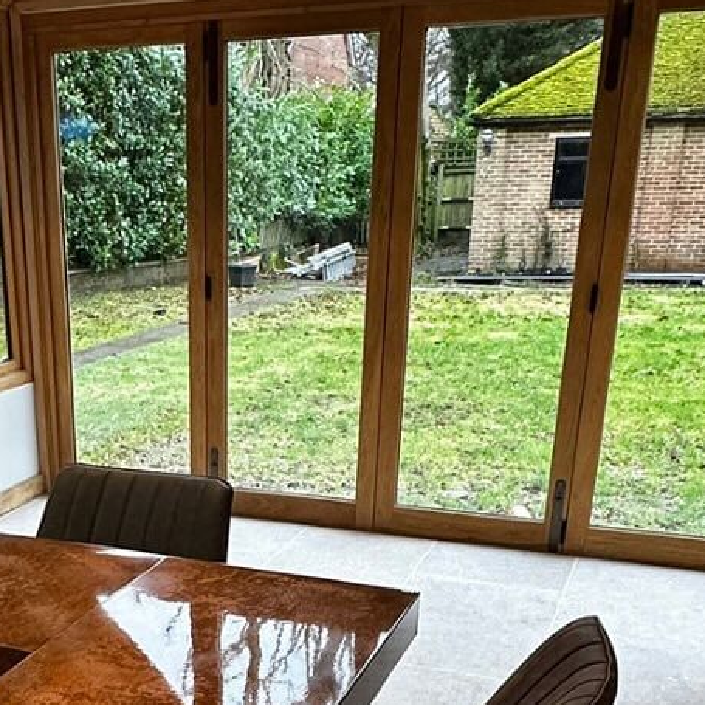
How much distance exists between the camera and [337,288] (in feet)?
14.4

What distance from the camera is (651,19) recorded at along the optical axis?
3.92 metres

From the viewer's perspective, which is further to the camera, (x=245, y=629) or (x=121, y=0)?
(x=121, y=0)

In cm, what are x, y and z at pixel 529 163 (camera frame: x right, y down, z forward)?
(65, -70, 410)

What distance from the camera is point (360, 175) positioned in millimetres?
4285

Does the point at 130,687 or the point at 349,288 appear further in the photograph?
the point at 349,288

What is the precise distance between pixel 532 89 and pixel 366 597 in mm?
2734

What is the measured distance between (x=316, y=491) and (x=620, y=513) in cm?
131

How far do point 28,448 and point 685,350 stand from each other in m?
3.04

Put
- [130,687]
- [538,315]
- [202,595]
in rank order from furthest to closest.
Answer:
[538,315]
[202,595]
[130,687]

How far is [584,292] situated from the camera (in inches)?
161

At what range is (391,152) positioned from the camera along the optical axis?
13.8 feet

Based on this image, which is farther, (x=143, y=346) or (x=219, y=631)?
(x=143, y=346)

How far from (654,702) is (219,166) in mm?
2768

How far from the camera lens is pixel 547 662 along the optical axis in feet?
5.03

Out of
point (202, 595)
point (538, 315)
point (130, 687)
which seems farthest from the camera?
point (538, 315)

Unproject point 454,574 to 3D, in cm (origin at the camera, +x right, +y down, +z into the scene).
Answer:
(41, 92, 401)

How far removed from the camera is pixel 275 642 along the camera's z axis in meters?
1.60

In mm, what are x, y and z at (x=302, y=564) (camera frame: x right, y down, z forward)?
(-211, 897, 4007)

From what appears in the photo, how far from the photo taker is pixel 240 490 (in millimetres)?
4652

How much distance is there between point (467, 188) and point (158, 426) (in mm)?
1832

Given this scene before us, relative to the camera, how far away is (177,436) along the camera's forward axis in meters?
4.76

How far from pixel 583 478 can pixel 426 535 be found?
27.8 inches
